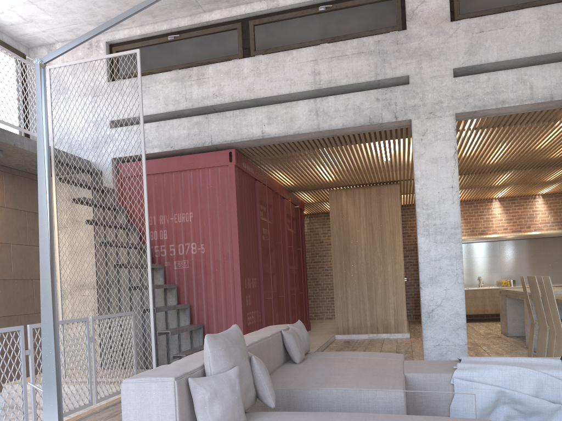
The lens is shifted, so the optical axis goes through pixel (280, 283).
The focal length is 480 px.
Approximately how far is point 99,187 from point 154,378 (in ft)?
16.4

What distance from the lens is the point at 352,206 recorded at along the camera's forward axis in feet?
33.4

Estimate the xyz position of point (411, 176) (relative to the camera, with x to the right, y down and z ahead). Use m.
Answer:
(2.60, -2.13, 9.58)

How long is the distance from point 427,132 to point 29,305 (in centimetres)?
601

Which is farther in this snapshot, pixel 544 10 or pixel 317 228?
pixel 317 228

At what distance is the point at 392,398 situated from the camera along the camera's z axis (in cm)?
352

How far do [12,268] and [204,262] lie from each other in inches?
105

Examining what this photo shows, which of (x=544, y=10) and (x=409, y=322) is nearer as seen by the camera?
(x=544, y=10)

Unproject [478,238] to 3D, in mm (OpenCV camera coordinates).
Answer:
(5215, -1166, 12686)

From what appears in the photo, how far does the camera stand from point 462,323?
235 inches

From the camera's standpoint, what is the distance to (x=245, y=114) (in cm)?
664

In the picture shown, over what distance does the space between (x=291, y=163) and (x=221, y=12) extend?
8.09ft

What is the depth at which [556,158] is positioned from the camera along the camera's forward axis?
28.4 ft

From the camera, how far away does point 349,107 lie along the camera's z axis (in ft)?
20.6

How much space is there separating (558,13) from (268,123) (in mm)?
3686

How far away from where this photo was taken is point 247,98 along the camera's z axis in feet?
21.8

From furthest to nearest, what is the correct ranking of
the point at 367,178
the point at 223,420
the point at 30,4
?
the point at 367,178
the point at 30,4
the point at 223,420

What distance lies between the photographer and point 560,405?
148 inches

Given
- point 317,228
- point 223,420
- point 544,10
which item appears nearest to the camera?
point 223,420

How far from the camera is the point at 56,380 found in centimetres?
297

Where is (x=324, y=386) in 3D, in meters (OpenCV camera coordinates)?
(0.33, 0.80, 3.71)

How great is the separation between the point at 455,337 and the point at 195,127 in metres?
4.53

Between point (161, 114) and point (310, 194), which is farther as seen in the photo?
point (310, 194)
